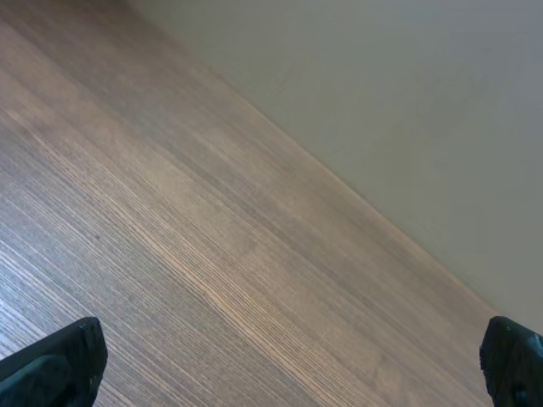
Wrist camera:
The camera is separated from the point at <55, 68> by 42.5 cm.
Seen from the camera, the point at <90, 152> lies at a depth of 36.1 cm.
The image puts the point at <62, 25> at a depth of 49.8 cm.
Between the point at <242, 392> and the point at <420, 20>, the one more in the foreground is the point at <242, 392>.
